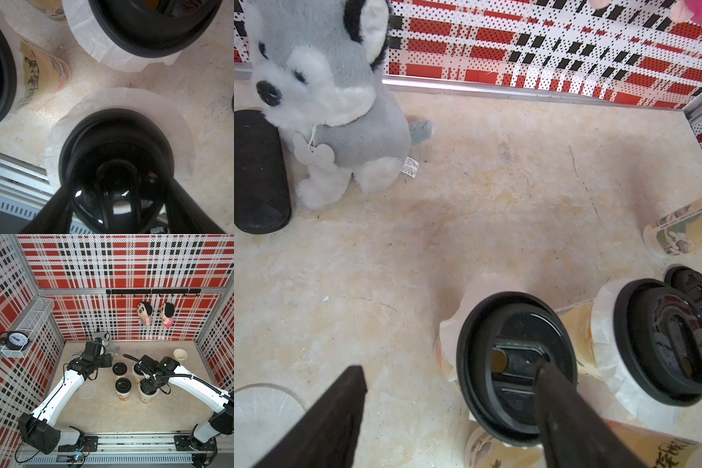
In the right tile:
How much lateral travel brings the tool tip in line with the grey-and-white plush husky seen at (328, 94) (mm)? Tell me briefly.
Probably 103 mm to the left.
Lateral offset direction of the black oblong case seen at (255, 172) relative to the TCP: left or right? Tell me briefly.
Should be left.
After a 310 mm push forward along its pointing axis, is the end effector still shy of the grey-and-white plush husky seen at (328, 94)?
no
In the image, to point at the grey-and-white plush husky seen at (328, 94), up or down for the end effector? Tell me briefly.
Up, toward the grey-and-white plush husky seen at (328, 94).
